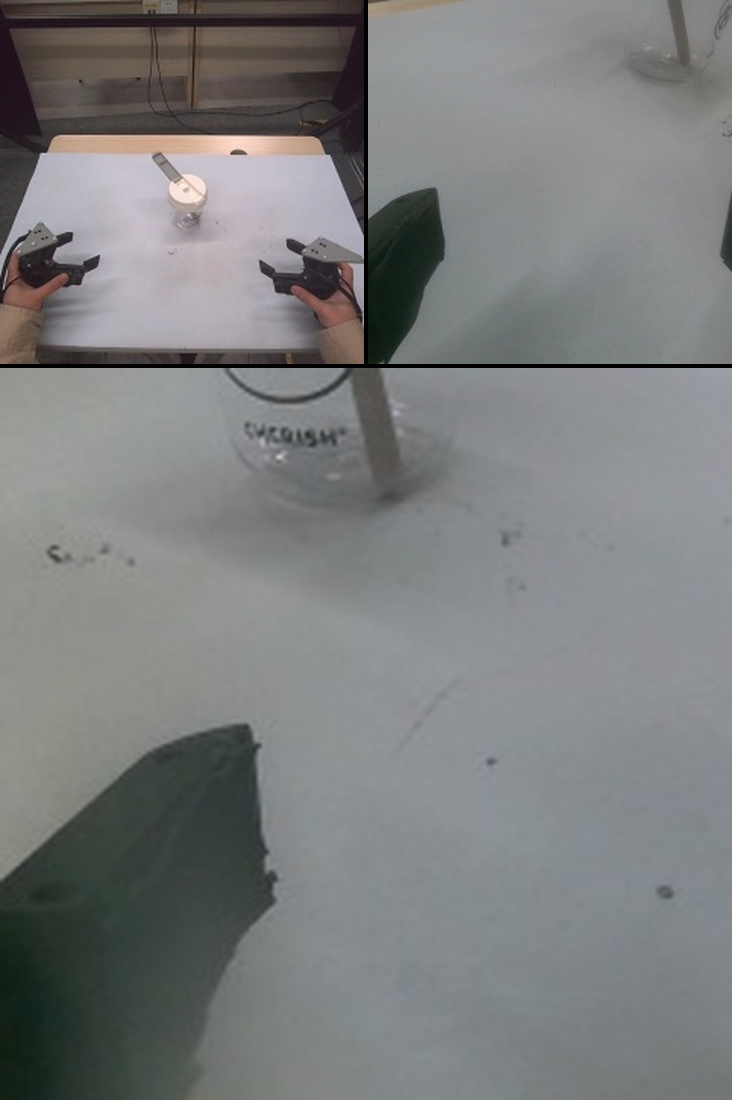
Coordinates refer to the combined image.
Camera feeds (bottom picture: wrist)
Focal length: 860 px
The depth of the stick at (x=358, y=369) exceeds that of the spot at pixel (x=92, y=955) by 16.1 cm.
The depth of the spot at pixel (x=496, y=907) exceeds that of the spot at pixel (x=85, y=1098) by 8.1 cm.
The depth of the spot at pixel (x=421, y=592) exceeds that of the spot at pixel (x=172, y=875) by 14.7 cm.
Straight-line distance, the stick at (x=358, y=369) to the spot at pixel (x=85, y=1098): 20.3 cm.
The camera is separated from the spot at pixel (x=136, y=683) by 21.7 cm.
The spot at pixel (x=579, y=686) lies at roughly 19.2 cm from the camera.
